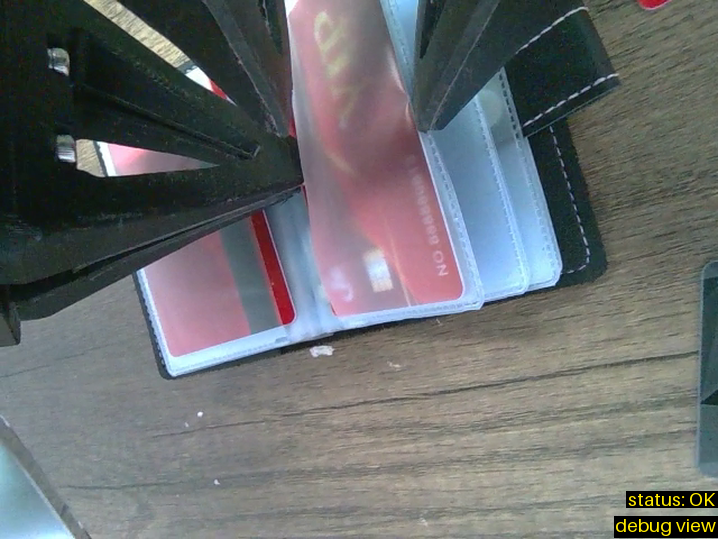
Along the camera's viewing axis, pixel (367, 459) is 5.7 inches out.
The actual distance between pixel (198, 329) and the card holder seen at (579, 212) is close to 4.9 inches.
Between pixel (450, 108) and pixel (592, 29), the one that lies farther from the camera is pixel (592, 29).
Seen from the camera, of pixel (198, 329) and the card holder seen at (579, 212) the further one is pixel (198, 329).
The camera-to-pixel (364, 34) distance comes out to 4.1 inches.
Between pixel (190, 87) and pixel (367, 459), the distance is 4.9 inches.
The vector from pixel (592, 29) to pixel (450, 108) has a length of 2.1 inches.
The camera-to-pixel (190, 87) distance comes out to 4.4 inches.
